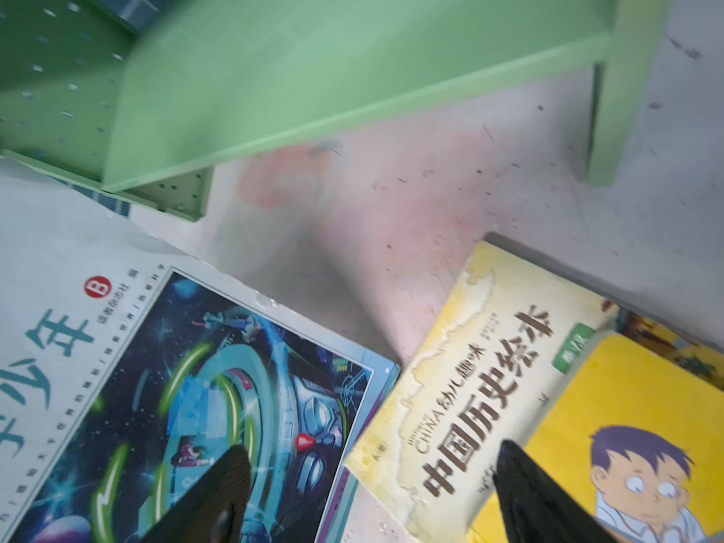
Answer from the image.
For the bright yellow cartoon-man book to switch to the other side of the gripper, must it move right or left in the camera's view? left
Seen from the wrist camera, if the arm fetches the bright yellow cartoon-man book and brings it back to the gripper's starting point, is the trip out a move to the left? no
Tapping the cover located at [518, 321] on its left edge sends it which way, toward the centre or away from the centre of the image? away from the centre
